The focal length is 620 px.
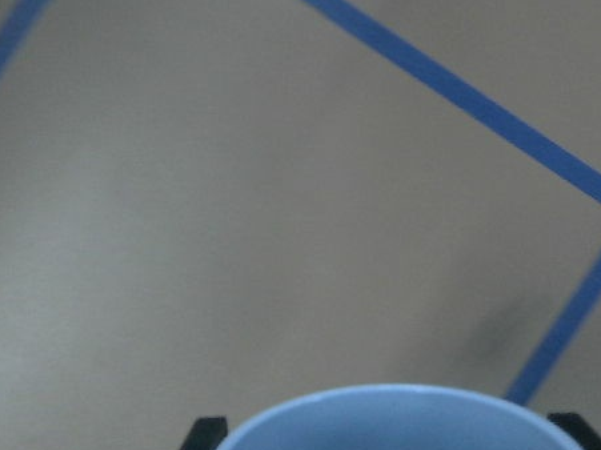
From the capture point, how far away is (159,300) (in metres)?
0.254

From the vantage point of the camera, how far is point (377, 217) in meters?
0.249

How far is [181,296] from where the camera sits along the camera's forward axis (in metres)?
0.253

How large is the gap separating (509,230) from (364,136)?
2.77 inches

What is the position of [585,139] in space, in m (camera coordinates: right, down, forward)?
(0.116, -0.035, 0.244)

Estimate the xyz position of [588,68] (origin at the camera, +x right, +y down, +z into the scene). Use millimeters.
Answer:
(116, -63, 243)

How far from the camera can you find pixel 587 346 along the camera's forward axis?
0.248 meters

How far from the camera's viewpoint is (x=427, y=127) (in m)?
0.247

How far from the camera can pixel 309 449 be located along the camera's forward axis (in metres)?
0.165

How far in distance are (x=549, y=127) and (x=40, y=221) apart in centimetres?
20.8

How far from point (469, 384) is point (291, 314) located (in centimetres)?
7.8

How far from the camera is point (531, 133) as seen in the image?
245 mm

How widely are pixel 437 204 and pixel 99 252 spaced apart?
13.7 centimetres

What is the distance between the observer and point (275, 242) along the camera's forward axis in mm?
251

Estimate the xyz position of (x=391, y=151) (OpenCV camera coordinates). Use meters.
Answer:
(0.037, -0.030, 0.247)

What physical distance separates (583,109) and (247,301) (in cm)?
15.7

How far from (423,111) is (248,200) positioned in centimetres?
7.9

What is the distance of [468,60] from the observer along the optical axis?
0.245 m
